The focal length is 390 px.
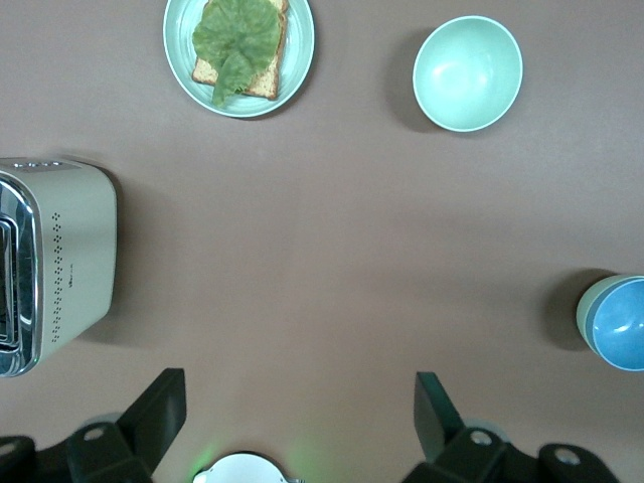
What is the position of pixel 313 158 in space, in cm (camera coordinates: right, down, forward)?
(-1.7, -12.7, 56.6)

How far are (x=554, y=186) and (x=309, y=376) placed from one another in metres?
0.480

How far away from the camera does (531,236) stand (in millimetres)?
582

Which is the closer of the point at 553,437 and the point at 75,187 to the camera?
the point at 75,187

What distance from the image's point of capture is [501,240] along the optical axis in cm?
58.5

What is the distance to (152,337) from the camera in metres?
0.643

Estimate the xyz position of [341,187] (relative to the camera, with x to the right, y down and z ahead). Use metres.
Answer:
(0.024, -0.085, 0.574)

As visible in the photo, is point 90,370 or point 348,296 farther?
point 90,370

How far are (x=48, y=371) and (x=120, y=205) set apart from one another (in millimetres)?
329

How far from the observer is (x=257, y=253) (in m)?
0.602

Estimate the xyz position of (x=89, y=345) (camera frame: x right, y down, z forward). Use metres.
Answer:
(-0.397, 0.168, 0.650)

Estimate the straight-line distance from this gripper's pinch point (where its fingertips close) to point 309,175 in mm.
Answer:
440

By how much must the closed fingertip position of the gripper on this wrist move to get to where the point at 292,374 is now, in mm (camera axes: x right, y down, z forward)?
(-44, 153, 485)

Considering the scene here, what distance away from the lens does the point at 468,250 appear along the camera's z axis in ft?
1.934

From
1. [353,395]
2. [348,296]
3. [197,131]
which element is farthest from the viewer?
[353,395]

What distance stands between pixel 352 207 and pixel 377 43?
0.227 meters

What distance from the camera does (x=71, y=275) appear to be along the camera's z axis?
492 mm

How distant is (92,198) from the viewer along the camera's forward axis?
51.6 cm

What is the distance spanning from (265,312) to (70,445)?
1.726 ft

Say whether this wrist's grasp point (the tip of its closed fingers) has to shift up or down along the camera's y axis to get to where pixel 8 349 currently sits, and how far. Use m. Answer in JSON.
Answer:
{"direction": "down", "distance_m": 0.064}

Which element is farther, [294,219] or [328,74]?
[294,219]

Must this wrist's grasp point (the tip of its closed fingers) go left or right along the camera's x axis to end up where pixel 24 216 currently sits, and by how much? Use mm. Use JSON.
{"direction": "left", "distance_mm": 314}

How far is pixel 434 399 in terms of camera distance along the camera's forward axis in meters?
0.127

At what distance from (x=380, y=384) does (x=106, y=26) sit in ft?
2.207

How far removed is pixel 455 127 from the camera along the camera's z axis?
19.93 inches

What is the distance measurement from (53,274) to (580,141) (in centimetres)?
71.2

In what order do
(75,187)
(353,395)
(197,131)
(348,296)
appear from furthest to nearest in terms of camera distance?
(353,395), (348,296), (197,131), (75,187)
